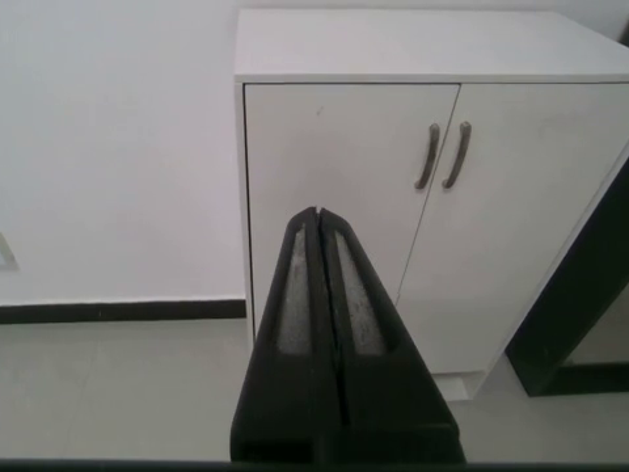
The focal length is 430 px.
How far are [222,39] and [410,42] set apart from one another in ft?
1.145

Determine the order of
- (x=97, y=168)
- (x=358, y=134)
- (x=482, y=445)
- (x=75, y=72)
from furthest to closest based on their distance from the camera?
(x=482, y=445)
(x=97, y=168)
(x=75, y=72)
(x=358, y=134)

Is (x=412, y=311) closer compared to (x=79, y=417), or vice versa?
(x=412, y=311)

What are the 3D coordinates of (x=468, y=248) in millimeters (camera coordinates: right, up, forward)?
(268, -22, 770)

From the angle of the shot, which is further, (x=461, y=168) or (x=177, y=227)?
(x=177, y=227)

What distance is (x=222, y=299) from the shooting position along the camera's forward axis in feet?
4.074

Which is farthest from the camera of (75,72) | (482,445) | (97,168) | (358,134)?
(482,445)

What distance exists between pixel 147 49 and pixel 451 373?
38.74 inches

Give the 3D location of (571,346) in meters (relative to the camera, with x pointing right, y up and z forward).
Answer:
(0.592, -0.256, 1.023)

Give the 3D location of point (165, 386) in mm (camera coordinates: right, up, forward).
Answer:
(-400, -404, 1120)

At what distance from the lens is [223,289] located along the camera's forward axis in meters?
1.219

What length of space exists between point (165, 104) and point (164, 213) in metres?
0.279

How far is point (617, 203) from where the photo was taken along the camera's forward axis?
34.56 inches

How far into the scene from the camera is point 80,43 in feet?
2.454

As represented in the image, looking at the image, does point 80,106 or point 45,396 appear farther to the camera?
point 45,396

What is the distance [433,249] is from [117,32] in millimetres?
681

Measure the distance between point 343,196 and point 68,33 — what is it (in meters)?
0.574

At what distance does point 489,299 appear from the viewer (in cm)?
87.5

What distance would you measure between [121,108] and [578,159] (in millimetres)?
810

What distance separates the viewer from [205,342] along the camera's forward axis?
1.219 meters

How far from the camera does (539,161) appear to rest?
2.164 ft

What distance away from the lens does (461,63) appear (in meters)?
0.577

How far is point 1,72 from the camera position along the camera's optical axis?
75.8 centimetres
